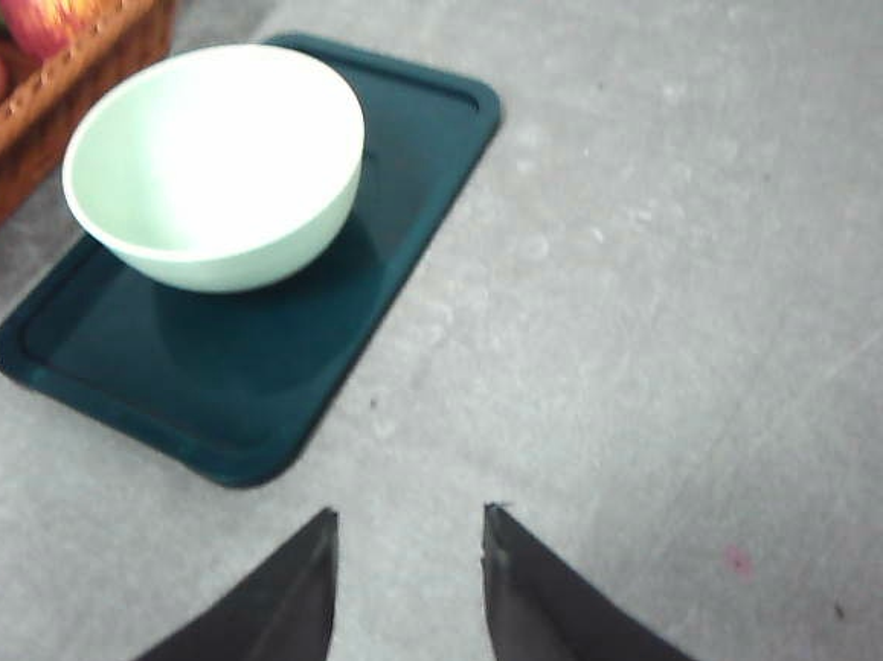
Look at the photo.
Q: Which side edge, left or right, could the tray seen at (223, 381) reach only after the longer sideways trip?
1: right
2: left
A: 1
Q: Which way should the green bowl seen at (214, 168) slide to reach the nearer side edge of the photo, left or right?
1: left
2: right
A: 1
